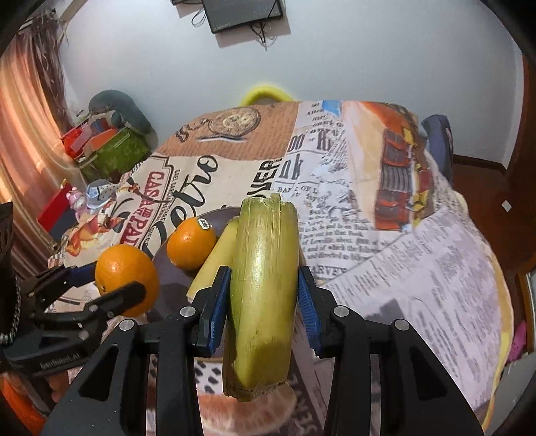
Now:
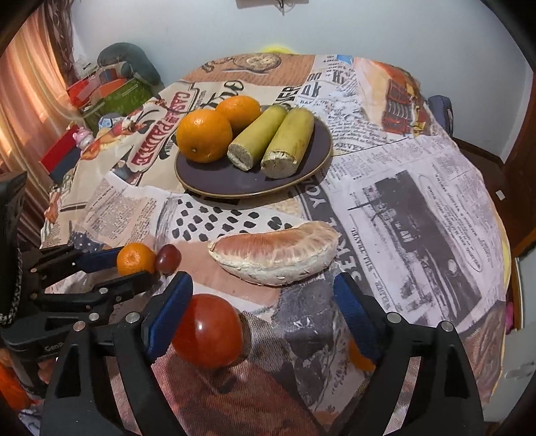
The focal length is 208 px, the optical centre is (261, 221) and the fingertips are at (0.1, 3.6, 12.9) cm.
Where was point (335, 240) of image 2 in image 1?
[288, 409]
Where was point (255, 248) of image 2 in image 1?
[213, 414]
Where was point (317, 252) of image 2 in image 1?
[266, 427]
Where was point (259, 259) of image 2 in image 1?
[216, 425]
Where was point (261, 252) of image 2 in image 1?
[218, 419]
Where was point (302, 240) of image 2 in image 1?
[254, 412]
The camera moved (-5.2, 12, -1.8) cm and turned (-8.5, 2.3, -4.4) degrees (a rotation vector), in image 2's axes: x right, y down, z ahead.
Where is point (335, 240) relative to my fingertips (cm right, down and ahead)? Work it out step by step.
Same point in image 1: (288, 409)
Lens distortion: too large to triangulate
Depth by eye ≈ 15.3 cm
Right of the camera ≈ 5.7 cm
Down from the camera ≈ 1.4 cm
From the fingertips = (right, down, depth) − fingertips = (5.7, 1.4, 15.3) − (0.1, 3.6, 12.9) = (5.6, -2.2, 2.4) cm
Between the fingers? no
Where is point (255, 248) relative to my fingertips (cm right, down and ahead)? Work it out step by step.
Same point in image 1: (213, 414)
Lens distortion: too large to triangulate
Depth by eye ≈ 15.5 cm
Right of the camera = (x − centre x) × depth / focal length = (255 − 261) × 15.5 / 208 = -0.4 cm
Down from the camera = (y − centre y) × depth / focal length = (248 − 221) × 15.5 / 208 = 2.0 cm
From the fingertips = (right, down, depth) − fingertips = (-0.4, 2.0, 15.5) − (0.1, 3.6, 12.9) = (-0.5, -1.6, 2.6) cm
Between the fingers? no
